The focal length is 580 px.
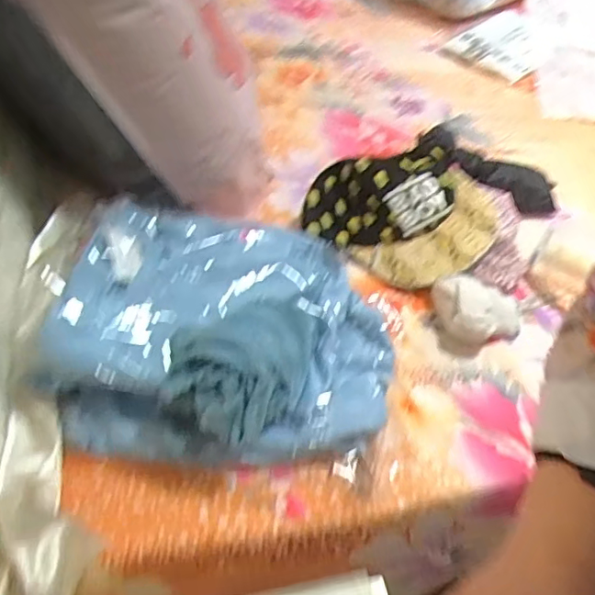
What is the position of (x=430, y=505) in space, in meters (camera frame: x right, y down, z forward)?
(0.128, 0.201, 0.564)

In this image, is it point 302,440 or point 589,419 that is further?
point 302,440

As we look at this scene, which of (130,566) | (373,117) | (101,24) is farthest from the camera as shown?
(373,117)

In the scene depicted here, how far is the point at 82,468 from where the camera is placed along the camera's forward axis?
21.31 inches

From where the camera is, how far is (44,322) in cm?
58.4

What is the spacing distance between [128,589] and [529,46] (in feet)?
4.444

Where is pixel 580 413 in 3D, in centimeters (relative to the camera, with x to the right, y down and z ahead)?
(15.5, 6.3, 31.9)

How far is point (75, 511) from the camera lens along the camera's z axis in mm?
514

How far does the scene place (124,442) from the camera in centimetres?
54.7

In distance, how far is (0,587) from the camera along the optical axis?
1.485 ft

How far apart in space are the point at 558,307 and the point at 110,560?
0.592 m

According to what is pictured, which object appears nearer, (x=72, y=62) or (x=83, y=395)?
(x=83, y=395)

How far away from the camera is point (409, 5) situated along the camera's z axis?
1470mm

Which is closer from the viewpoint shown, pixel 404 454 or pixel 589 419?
pixel 589 419

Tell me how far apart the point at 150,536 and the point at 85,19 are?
51.6cm

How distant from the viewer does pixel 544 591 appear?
0.298 metres

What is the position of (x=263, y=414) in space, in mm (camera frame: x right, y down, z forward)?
(-31, 109, 543)

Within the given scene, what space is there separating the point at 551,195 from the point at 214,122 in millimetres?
547

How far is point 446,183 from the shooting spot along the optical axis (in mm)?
784

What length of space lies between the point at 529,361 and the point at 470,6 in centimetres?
107.3

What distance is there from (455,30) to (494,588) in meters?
1.350

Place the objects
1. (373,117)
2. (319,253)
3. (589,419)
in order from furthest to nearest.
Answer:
(373,117) > (319,253) > (589,419)

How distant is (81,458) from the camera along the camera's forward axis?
0.549 m
